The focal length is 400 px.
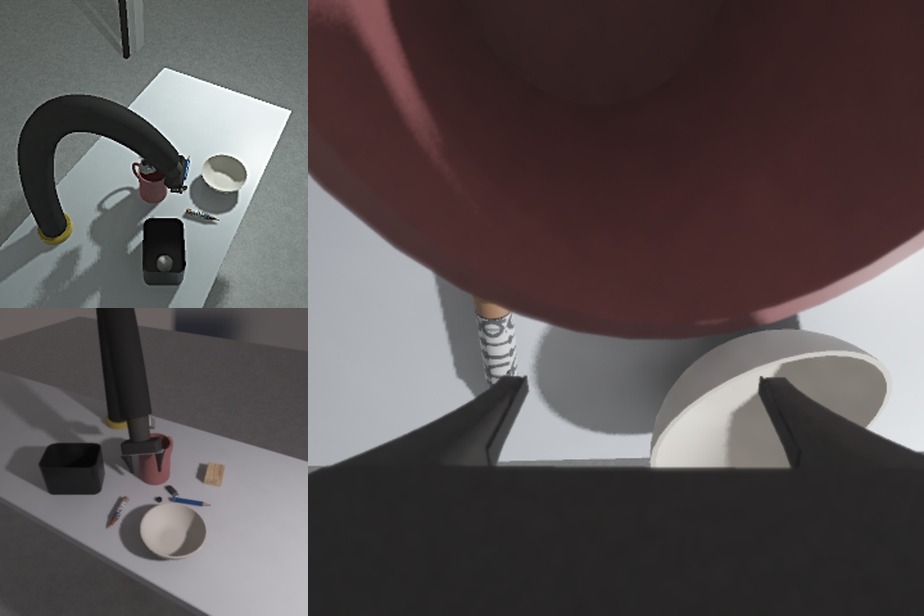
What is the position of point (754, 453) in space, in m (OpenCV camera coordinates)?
(0.092, 0.097, 0.262)

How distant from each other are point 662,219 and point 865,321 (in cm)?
21.4

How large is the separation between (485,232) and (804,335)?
0.170 meters

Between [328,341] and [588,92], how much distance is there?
146 millimetres

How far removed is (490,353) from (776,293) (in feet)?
0.474

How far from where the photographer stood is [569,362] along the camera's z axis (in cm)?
21.0

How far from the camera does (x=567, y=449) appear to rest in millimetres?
265

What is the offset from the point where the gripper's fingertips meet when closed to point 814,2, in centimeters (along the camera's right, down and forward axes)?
(3.2, -8.0, -2.4)

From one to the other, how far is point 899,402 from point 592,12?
344 mm

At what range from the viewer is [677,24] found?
11.6 centimetres

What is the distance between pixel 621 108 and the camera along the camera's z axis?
12.3 centimetres

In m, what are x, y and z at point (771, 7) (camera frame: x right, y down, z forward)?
(0.036, -0.070, 0.091)

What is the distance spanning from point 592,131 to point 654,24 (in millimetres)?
40

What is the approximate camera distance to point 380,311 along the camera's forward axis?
16.9cm

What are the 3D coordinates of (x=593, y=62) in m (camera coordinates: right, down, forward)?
(-0.006, -0.073, 0.119)

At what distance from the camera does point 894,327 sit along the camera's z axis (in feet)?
0.792

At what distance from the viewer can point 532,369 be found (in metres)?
0.209

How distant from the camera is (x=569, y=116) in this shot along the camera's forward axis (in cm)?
11.2

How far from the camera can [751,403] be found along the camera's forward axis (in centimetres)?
26.0
